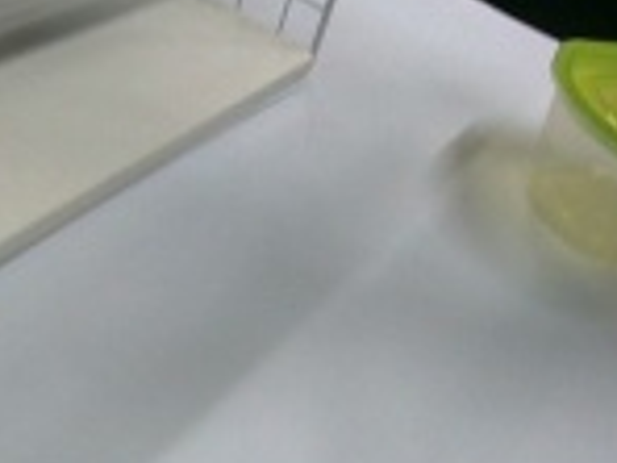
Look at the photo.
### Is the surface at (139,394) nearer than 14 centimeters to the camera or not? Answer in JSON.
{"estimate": false}

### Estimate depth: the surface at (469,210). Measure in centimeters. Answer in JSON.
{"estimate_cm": 40.5}

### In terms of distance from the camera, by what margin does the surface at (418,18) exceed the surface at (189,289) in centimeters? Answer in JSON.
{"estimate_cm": 21.8}

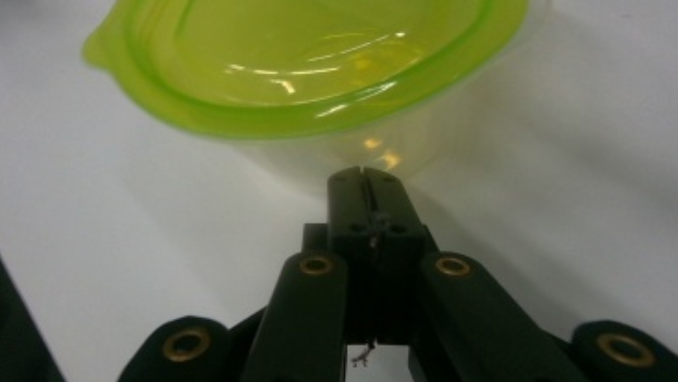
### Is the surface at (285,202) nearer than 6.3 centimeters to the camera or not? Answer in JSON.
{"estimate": false}

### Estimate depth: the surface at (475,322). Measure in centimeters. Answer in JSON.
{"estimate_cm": 5.9}

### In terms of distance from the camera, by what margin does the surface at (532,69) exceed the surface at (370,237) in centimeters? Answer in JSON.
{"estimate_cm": 6.3}

